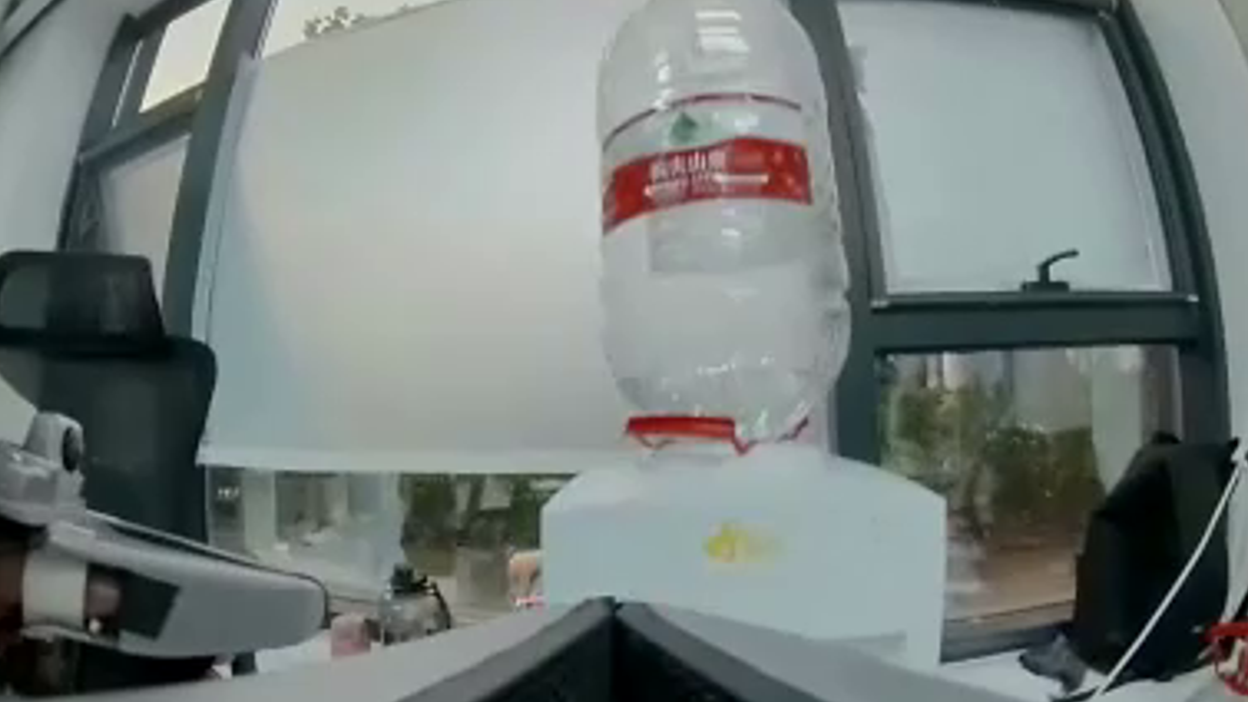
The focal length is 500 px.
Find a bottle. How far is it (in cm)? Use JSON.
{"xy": [723, 246], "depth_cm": 38.5}
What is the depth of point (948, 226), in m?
0.86
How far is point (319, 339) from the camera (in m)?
1.11
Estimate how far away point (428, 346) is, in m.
1.05
